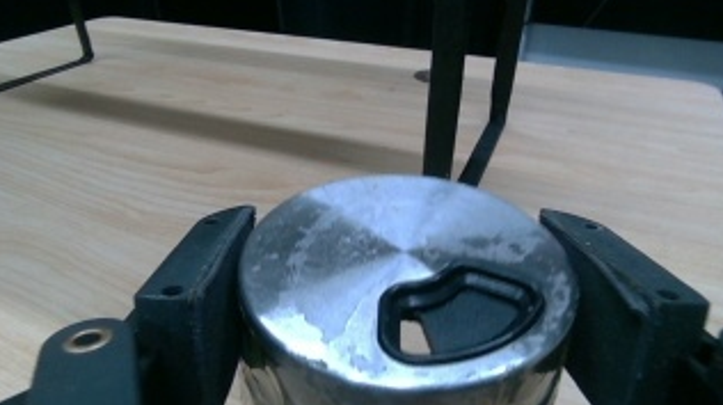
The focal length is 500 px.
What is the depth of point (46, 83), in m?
0.483
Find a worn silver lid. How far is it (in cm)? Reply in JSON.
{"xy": [380, 250], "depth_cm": 8.3}
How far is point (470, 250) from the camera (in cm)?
8.3
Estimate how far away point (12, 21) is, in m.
1.204
